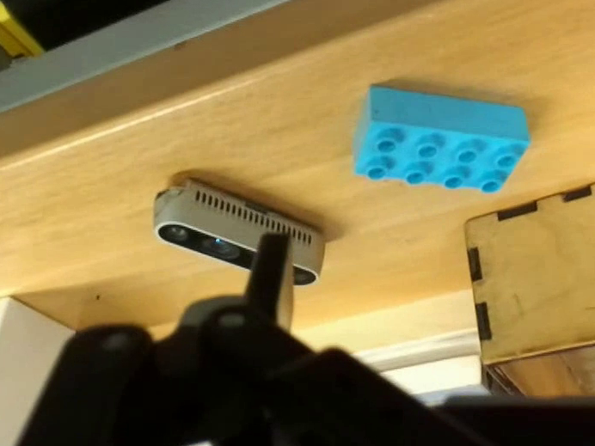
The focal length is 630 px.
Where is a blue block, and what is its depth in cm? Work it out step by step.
Position in the image: (444, 139)
Endpoints: (435, 185), (448, 96)
Size in the image = sqrt((448 - 435)^2 + (185 - 96)^2) = 90 px
Real size: about 3.6 cm
Depth = focal length * real size / size in the image = 630 * 3.6 / 90 = 25.2 cm
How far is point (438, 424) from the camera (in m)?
0.079
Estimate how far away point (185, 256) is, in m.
0.343
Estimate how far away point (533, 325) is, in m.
0.268
